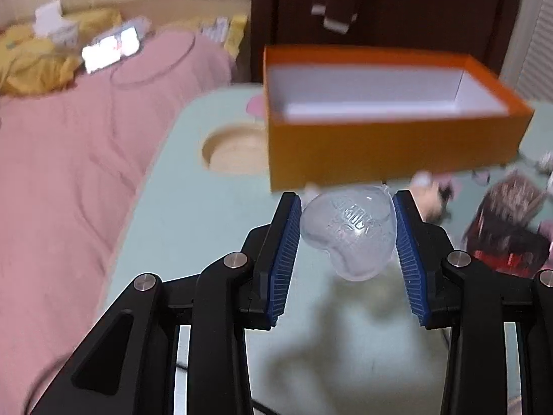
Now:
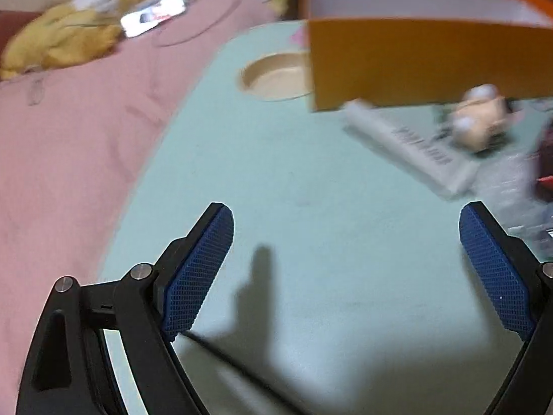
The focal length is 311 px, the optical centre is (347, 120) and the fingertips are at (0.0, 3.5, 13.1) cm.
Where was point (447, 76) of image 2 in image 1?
[393, 161]
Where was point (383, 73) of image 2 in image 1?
[334, 160]
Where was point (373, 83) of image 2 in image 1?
[326, 167]
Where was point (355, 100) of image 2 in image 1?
[308, 183]
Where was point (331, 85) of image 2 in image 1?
[286, 168]
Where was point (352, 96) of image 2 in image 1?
[306, 179]
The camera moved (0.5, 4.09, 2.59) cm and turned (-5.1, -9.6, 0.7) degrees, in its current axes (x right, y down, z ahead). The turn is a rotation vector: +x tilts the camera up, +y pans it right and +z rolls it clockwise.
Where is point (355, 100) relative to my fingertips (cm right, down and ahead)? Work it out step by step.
Match in image 1: (308, 183)
Lens distortion: small
Without the rotation = (308, 183) rotated by (5.1, 9.6, -0.7) degrees = (361, 154)
Disparity in y = 154 − 100 = 54 px
Pixels from centre = 154 − 120 = 34 px
Depth = (focal length × move down − pixels from centre × move ahead) ÷ disparity = (311 × 4.09 − 34 × 2.59) ÷ 54 = (1271.99 − 88.06) ÷ 54 = 1183.93 ÷ 54 = 21.9 cm
Right of the camera = (x − centre x) × depth ÷ focal length = (355 − 347) × 21.9 ÷ 311 = 0.6 cm
Down from the camera = (y − centre y) × depth ÷ focal length = (100 − 120) × 21.9 ÷ 311 = -1.4 cm
Offset = (right, down, depth) − fingertips = (0.6, -1.4, 21.9) − (0.0, 3.5, 13.1) = (0.6, -4.9, 8.8) cm
Would the fingertips close on that exact spot? no
